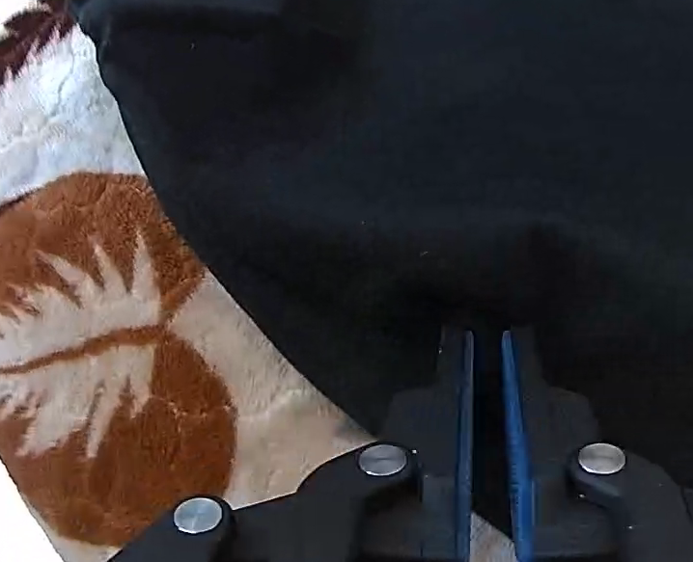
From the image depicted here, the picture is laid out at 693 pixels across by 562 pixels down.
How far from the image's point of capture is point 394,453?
81 millimetres

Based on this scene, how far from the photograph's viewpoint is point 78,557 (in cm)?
14.9

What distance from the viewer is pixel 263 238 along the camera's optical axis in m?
0.14

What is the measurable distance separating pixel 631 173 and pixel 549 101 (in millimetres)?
26

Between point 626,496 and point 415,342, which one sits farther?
point 415,342

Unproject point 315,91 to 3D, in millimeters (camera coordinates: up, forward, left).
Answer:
(48, 146, 9)

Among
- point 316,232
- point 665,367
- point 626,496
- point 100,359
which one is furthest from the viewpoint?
point 100,359

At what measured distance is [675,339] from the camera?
11.2 cm

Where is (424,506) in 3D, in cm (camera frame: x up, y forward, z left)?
(-3.1, 7.6, -0.9)

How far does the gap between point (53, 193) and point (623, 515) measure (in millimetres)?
179

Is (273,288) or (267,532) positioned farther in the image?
(273,288)

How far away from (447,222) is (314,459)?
6.2 centimetres

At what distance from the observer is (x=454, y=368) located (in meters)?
0.10

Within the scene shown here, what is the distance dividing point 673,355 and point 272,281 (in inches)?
3.63

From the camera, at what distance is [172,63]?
0.15 metres

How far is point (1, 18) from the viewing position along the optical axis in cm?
20.6

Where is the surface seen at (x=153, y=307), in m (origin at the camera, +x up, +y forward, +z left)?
(-0.008, 0.155, 0.052)

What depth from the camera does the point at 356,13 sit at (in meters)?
0.15

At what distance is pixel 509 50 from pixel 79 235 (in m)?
0.13

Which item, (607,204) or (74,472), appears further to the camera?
(74,472)

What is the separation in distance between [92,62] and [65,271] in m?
0.07

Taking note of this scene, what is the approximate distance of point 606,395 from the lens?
0.386ft

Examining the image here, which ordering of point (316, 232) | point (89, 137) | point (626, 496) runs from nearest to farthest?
point (626, 496)
point (316, 232)
point (89, 137)
